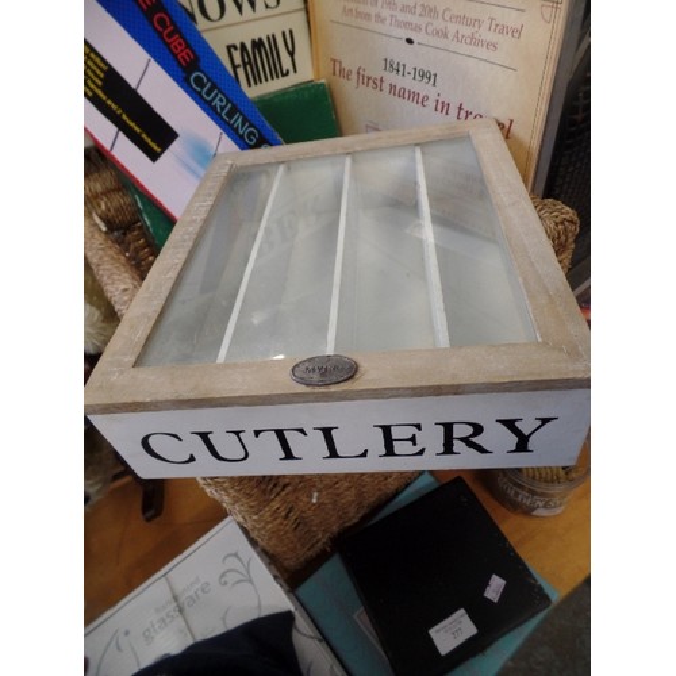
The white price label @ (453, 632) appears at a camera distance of 46 centimeters.
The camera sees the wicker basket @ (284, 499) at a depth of 44 centimeters.
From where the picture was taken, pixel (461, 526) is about 51 centimeters away.
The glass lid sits 38 centimeters from the camera.
